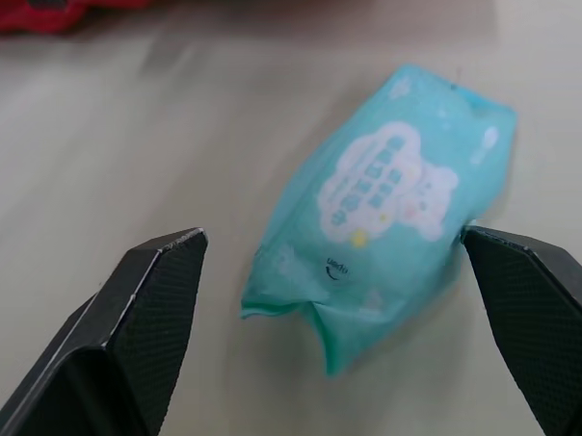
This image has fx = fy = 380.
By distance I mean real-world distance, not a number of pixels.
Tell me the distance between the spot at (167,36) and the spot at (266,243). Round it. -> 14 cm
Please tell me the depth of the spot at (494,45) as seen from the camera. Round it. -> 15 cm
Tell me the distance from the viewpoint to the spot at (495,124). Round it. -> 12 cm
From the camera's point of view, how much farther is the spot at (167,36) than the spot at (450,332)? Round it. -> 9 cm
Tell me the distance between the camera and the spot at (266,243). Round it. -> 11 cm
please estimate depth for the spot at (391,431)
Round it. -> 9 cm
